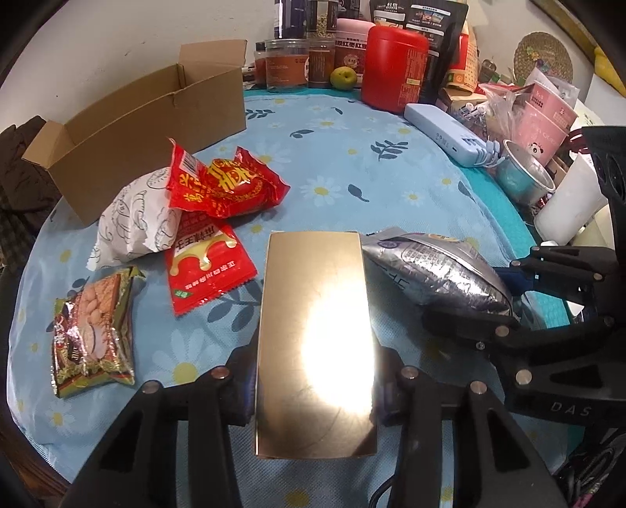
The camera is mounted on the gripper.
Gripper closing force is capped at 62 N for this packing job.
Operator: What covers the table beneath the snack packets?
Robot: A blue floral tablecloth
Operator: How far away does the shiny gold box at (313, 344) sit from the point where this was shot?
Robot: 3.6 inches.
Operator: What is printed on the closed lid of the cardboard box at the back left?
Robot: The cardboard box is open, not closed
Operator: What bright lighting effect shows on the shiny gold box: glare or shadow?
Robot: Glare
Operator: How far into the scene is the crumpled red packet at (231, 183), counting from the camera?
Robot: 6.1 inches.
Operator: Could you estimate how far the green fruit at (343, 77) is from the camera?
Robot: 13.8 inches.
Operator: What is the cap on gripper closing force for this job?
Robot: 62 N
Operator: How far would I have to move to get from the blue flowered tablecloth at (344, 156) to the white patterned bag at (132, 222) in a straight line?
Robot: 7.8 inches.
